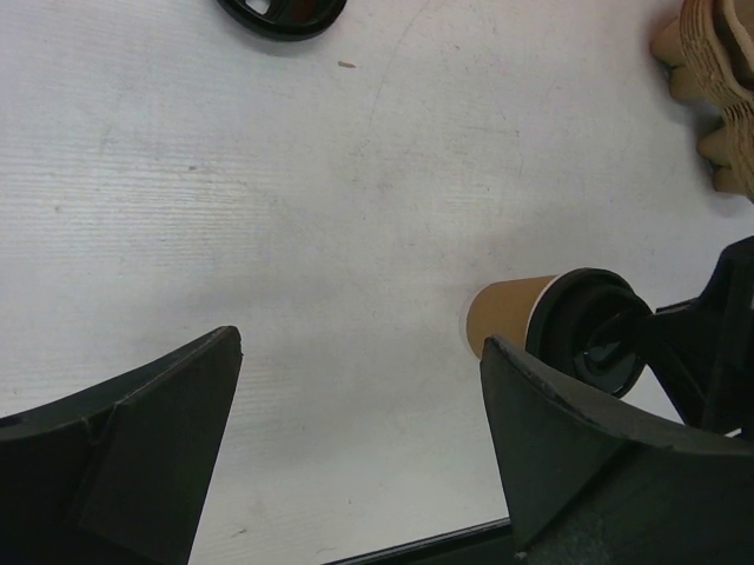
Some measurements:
the brown pulp cup carrier at pixel column 708, row 44 left-right relation to gripper: right
end effector tip to the black plastic lid at pixel column 584, row 317 distance (centimetres): 16.2
the brown pulp cup carrier at pixel column 708, row 44 depth (from camera) (centimetres): 35.9
